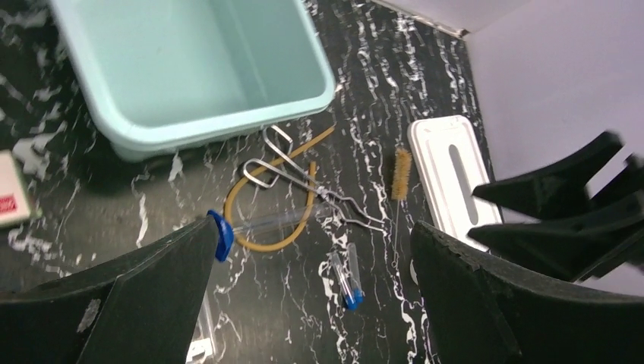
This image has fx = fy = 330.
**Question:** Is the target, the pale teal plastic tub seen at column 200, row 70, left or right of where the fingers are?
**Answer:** left

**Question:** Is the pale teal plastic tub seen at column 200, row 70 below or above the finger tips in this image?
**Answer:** Above.

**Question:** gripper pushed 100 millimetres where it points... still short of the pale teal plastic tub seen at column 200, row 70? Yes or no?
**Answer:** Yes.

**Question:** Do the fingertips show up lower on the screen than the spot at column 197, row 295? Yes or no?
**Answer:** No.

